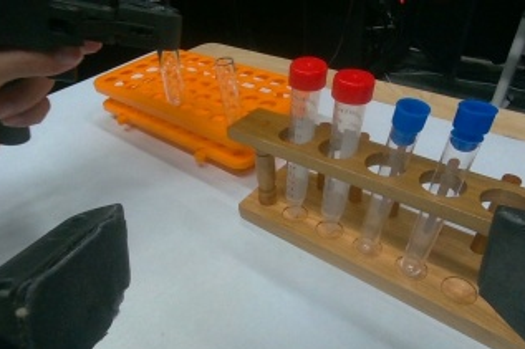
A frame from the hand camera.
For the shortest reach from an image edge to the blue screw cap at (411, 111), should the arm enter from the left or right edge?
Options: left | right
right
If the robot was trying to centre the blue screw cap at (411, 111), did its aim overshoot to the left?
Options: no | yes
yes
